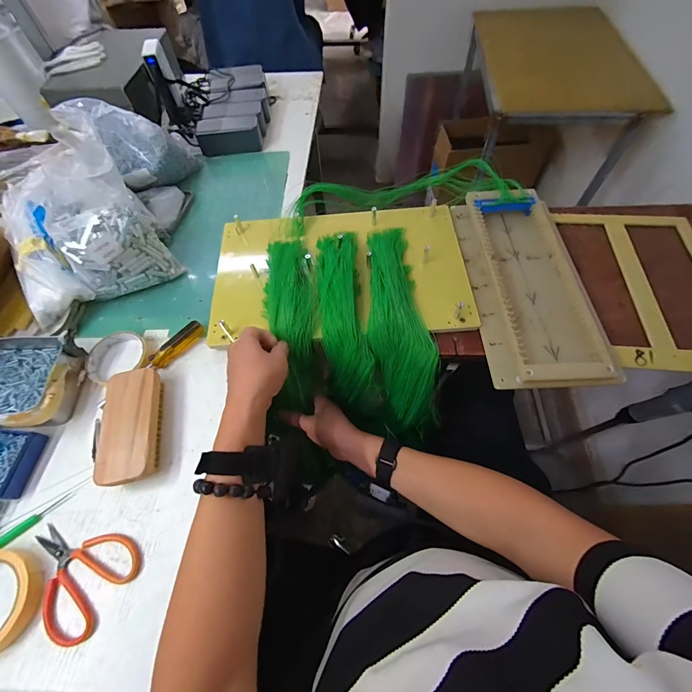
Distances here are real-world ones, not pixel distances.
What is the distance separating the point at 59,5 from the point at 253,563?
73.84 inches

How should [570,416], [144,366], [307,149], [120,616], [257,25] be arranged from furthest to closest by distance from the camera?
[257,25] → [570,416] → [307,149] → [144,366] → [120,616]

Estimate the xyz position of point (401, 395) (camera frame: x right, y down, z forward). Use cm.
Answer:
(8.4, 7.5, 50.0)

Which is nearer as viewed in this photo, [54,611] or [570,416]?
[54,611]

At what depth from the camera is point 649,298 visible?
1.555 ft

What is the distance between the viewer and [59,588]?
0.361 m

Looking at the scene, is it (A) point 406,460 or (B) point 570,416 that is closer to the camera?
(A) point 406,460

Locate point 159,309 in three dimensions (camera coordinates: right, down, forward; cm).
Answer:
(-30.8, -6.1, 54.4)

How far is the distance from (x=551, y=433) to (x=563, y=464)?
91 mm

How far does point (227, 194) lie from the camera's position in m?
0.647

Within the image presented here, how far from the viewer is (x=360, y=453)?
1.495 feet

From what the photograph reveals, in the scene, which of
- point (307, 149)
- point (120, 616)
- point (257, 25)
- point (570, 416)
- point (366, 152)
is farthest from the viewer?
point (366, 152)

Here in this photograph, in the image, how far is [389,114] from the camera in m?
1.276

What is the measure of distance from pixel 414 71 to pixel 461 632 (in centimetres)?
144.8

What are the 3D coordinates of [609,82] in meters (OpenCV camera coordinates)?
(0.602, -0.602, 0.754)

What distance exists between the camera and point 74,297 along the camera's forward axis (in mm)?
497

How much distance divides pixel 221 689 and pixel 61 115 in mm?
785

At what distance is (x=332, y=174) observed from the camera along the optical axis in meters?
1.722

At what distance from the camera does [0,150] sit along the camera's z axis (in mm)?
665

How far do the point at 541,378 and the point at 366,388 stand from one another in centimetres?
22.9

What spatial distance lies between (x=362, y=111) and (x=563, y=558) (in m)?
2.527

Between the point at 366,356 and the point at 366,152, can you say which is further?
the point at 366,152

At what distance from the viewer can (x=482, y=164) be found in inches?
22.20
